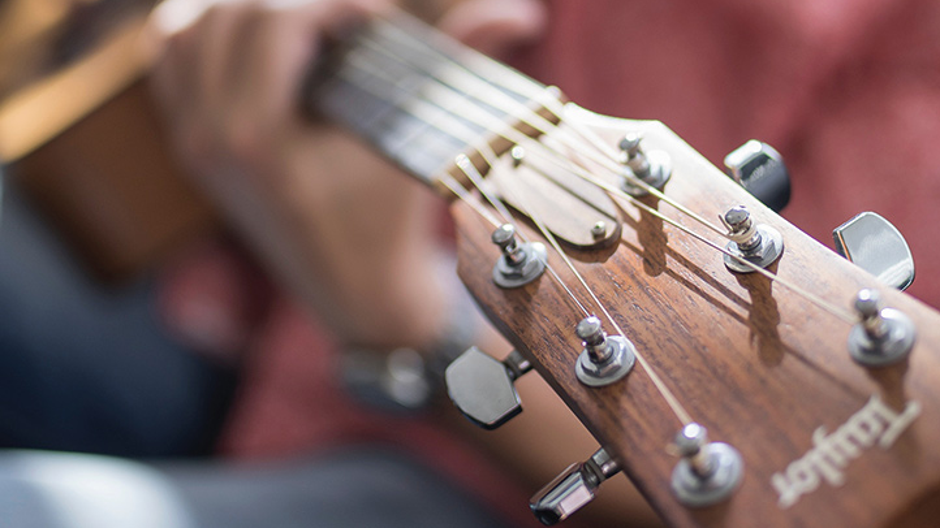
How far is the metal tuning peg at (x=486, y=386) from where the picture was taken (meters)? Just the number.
0.250
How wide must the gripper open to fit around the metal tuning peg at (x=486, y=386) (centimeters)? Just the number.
1.9
